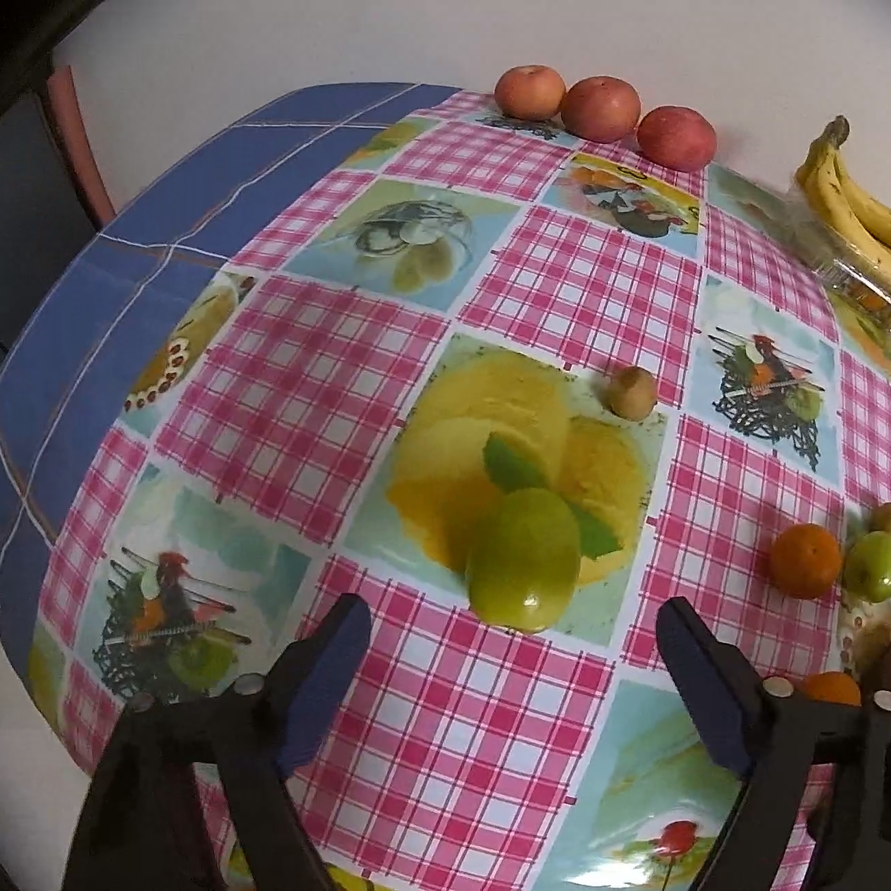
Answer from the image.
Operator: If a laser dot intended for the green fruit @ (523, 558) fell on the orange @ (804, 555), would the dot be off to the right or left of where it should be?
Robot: right
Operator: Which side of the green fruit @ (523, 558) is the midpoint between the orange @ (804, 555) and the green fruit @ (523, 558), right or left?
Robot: right
